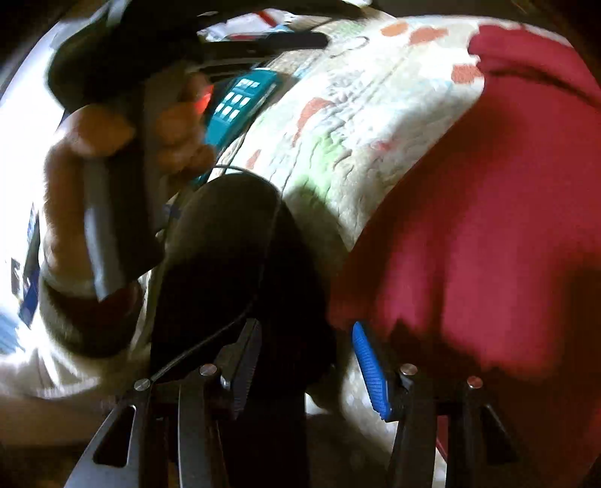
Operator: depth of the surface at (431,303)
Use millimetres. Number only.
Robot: 131
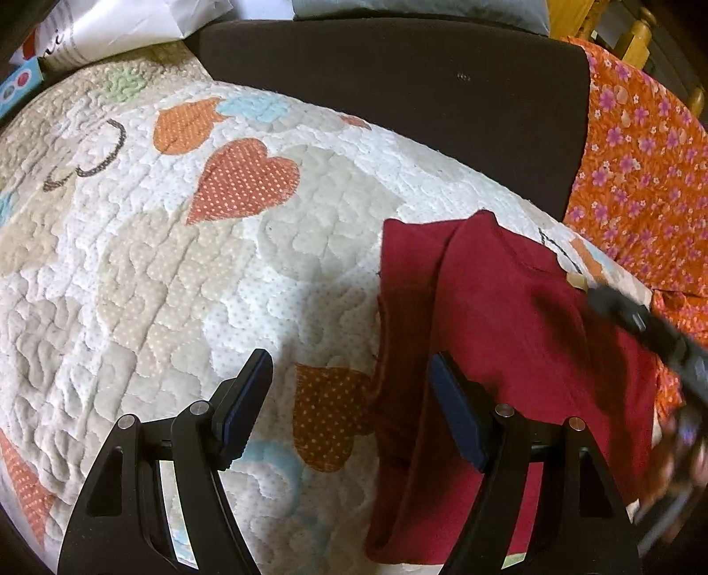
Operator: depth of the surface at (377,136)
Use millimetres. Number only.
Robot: 274
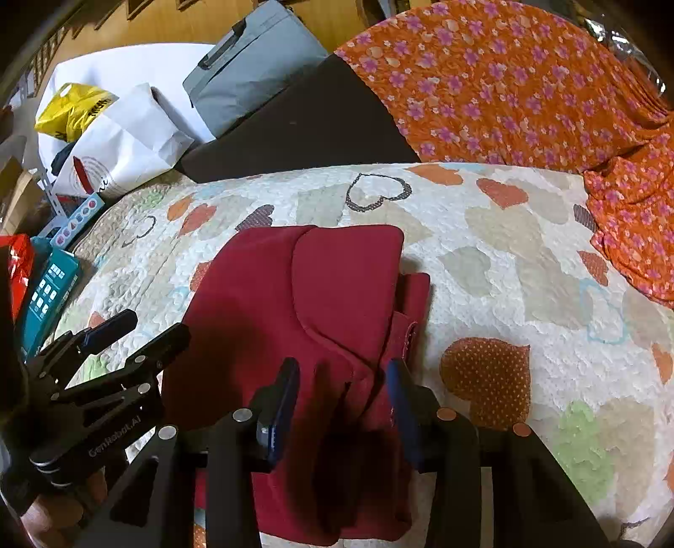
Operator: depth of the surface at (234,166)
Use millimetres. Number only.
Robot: 568
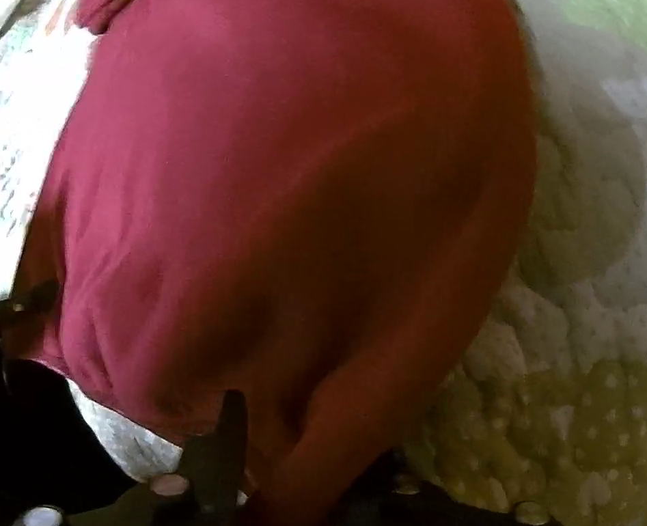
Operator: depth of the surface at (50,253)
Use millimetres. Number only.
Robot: 263
